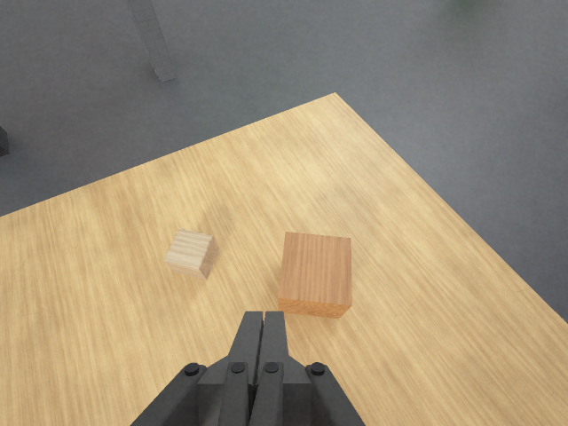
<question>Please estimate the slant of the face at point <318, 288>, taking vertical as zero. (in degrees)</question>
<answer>90°</answer>
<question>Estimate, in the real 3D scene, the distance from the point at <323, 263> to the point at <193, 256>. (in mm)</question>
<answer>113 millimeters</answer>
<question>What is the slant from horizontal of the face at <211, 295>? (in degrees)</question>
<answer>0°</answer>
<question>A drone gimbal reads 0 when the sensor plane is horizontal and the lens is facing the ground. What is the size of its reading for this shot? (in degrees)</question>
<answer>30°</answer>
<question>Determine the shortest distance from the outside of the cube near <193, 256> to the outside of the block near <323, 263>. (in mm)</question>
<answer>66 millimeters</answer>
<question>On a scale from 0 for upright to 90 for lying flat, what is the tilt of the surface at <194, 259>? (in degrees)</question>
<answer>90°</answer>
